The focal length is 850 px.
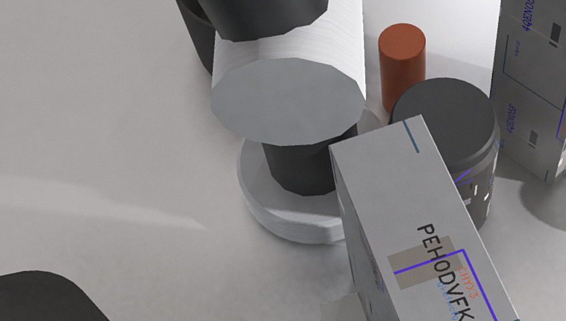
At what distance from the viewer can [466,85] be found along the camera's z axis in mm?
607

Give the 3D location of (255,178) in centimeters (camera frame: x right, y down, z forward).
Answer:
(-2.2, 1.5, 70.1)

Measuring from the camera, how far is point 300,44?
0.51m

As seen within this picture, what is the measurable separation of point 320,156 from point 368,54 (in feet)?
0.63

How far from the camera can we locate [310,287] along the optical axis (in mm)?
683

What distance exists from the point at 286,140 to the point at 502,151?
230 mm

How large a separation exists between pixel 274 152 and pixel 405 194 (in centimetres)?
17.7

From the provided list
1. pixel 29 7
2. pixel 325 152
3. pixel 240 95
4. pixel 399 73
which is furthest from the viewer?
pixel 29 7

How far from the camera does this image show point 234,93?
535 mm

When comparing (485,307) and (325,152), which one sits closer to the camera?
(485,307)

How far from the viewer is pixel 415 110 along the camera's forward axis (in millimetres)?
602

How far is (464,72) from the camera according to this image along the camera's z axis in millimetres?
768

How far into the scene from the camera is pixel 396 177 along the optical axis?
490 mm

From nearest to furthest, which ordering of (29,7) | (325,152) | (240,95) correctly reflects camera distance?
(240,95) → (325,152) → (29,7)

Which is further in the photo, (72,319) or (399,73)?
(399,73)

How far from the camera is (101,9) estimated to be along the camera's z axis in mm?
870

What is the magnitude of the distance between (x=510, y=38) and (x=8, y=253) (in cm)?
45.4

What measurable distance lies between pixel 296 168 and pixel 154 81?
0.744 feet

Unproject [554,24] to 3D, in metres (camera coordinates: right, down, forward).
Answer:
(0.176, -0.088, 0.552)

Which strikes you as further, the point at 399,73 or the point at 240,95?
the point at 399,73

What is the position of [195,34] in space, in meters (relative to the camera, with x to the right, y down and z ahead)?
(-0.077, -0.111, 0.750)

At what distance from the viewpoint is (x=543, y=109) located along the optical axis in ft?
2.06

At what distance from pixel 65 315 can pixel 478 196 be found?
0.33 meters
